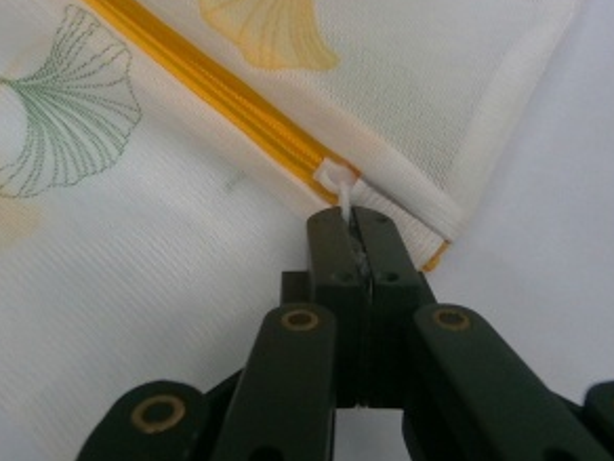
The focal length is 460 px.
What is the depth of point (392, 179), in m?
0.10
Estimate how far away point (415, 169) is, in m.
0.10
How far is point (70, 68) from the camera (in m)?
0.12
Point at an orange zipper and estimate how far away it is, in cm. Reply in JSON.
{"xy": [200, 72], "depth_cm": 12.5}
